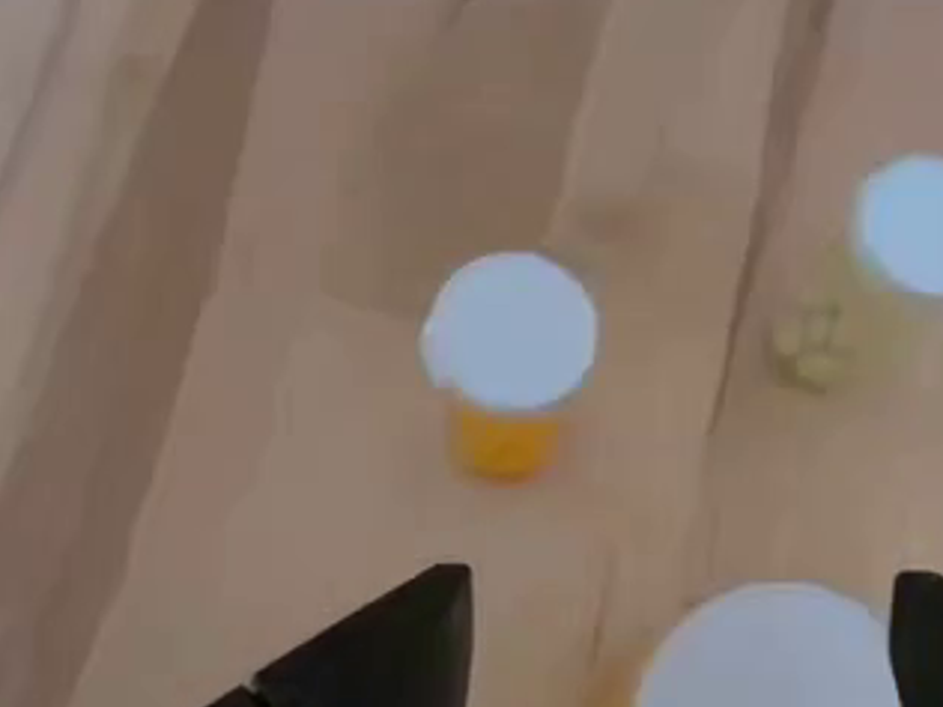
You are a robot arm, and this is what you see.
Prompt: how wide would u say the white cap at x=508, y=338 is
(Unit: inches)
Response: About 1.1 in.

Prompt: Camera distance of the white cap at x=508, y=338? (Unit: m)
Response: About 0.164 m.

